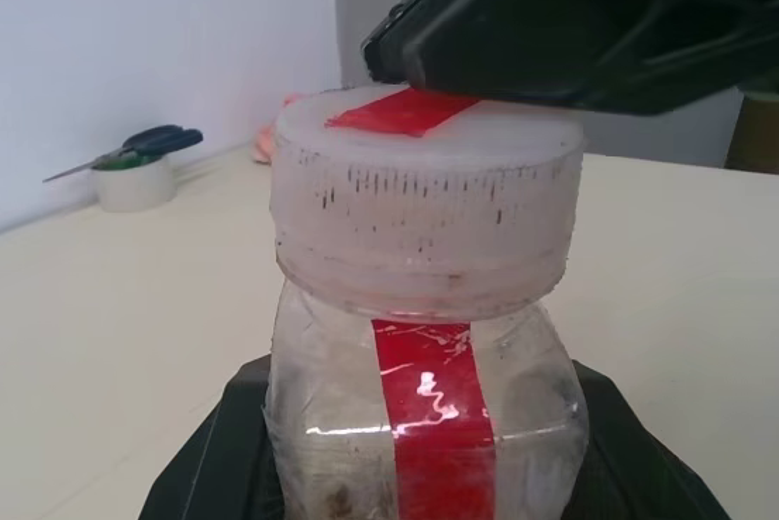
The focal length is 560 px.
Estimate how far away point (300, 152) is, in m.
0.059
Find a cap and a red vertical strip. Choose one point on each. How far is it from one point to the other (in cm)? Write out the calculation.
Cap: pixel (444, 226), depth ≈ 5.7 cm
Red vertical strip: pixel (437, 412), depth ≈ 6.0 cm
Difference in the image plane ≈ 1.9 cm
Depth difference = 6.0 − 5.7 = 0.3 cm
Total distance = √(difference in the image plane² + depth difference²) = √(1.9² + 0.3²) = 1.9 cm
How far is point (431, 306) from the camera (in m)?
0.061
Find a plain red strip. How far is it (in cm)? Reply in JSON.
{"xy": [421, 117], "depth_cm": 6.5}
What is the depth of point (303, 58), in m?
0.809
